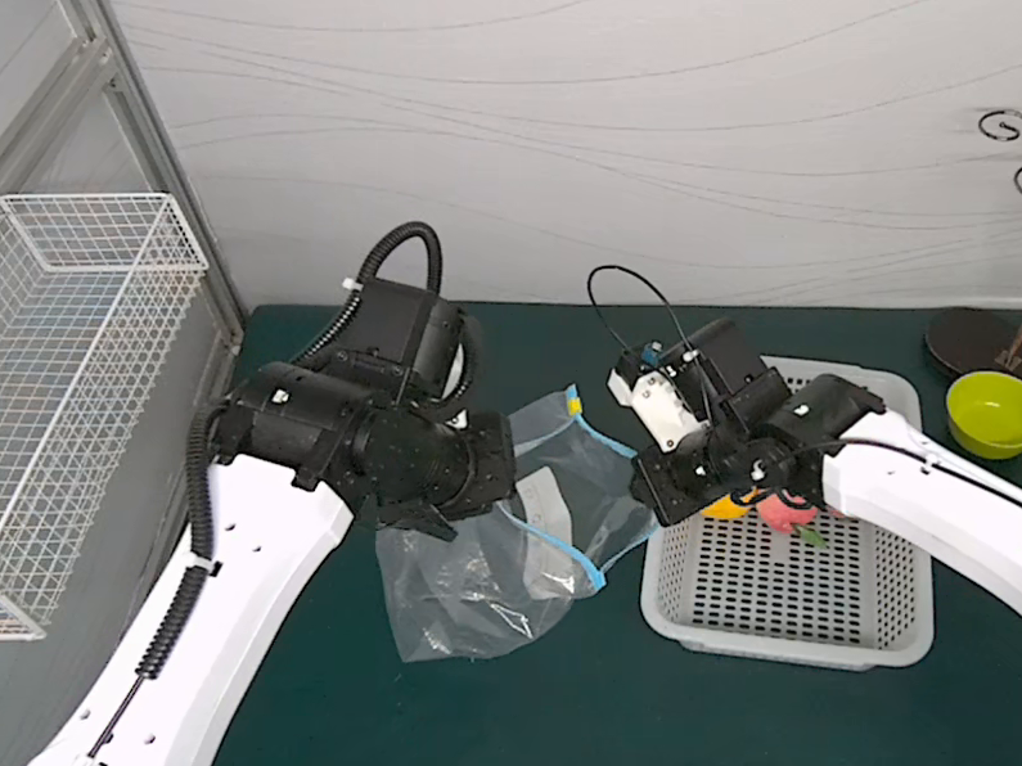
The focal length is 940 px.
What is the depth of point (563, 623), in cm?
84.3
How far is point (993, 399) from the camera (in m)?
1.106
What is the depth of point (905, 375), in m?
1.038
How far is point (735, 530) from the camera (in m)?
1.025
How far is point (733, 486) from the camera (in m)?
0.724
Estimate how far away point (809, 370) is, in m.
1.057
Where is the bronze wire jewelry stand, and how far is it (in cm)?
(962, 343), 119.1 cm
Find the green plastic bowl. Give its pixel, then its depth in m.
(996, 415), 1.118 m
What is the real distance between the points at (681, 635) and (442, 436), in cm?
33.9
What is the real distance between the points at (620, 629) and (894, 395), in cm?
40.5
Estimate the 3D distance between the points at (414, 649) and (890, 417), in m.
0.550
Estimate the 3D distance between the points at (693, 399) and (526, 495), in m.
0.320
